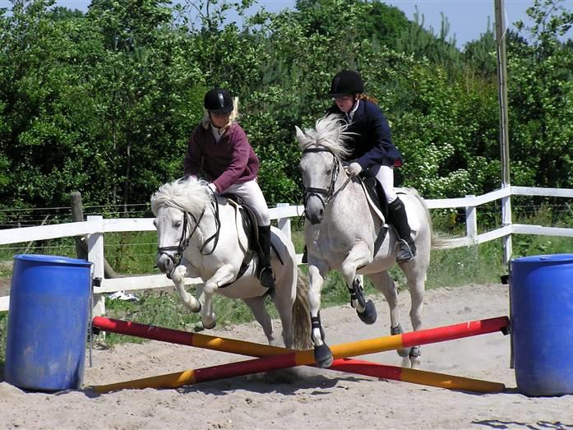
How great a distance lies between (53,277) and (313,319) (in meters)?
1.98

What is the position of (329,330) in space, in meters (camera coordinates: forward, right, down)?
(18.48, 0.49, 1.32)

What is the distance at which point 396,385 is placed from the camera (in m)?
12.6

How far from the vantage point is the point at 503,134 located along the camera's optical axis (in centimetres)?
2948

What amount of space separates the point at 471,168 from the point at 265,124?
24.9ft

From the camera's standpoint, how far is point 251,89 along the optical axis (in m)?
34.9

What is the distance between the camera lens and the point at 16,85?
3064 cm

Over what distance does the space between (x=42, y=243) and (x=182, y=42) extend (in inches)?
283

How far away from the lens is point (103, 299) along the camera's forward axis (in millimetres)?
16520

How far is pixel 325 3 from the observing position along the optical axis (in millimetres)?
39662

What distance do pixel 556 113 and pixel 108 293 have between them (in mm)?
20903

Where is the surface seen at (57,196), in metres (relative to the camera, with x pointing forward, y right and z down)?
(31.94, -4.54, -0.38)

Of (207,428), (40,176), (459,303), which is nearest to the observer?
(207,428)

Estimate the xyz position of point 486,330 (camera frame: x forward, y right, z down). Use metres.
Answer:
(11.63, 1.44, 0.84)

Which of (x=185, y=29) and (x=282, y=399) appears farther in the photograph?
(x=185, y=29)

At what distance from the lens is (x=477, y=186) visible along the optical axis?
3845cm

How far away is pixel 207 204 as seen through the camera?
13.0 meters

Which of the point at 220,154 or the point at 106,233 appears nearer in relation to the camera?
the point at 220,154

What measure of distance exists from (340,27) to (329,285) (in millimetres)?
16422

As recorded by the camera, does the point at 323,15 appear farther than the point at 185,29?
Yes

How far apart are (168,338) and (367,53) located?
2490 centimetres

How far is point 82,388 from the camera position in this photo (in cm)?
1258

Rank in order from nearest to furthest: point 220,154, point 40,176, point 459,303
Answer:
point 220,154 → point 459,303 → point 40,176
